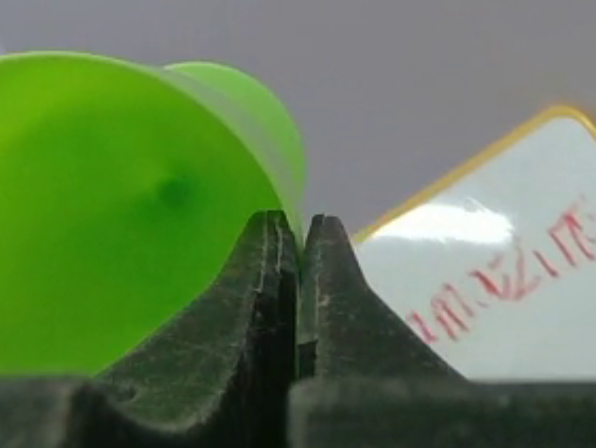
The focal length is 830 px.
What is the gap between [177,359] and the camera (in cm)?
8.6

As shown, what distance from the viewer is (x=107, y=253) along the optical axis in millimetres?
198

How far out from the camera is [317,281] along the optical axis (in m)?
0.109

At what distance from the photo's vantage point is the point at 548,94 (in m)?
0.608

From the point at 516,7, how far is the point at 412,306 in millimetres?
225

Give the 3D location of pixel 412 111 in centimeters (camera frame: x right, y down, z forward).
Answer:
(9.5, -9.4, 68.1)

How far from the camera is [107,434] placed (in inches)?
1.57

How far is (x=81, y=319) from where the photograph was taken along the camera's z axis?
0.634 feet

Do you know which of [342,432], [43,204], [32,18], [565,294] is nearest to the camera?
[342,432]

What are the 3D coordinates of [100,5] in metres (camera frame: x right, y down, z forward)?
(-0.187, -0.207, 0.778)

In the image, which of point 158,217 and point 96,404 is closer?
point 96,404

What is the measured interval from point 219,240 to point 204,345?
112 millimetres

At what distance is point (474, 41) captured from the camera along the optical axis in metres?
0.609

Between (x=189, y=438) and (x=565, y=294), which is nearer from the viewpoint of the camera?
(x=189, y=438)

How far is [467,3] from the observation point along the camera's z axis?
1.936 feet

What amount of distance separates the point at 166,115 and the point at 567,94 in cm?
47.4

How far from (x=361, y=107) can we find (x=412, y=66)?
0.071 metres
